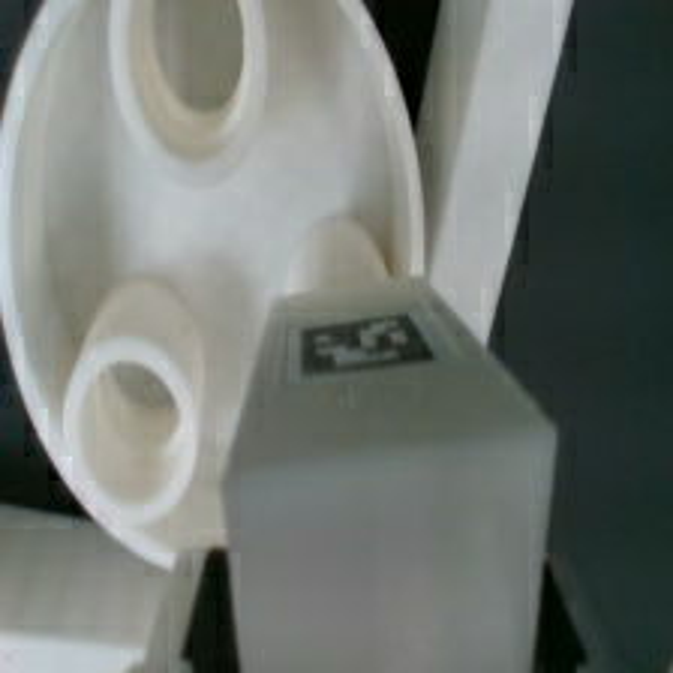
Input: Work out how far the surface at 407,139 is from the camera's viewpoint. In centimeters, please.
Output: Around 11.7 centimeters.
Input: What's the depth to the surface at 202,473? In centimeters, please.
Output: Around 14.2 centimeters.
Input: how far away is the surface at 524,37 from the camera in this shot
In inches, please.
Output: Around 4.3 inches.
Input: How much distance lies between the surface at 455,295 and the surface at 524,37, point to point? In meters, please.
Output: Around 0.038 meters.
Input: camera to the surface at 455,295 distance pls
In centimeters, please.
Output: Around 12.6 centimeters.
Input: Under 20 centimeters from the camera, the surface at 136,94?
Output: Yes.
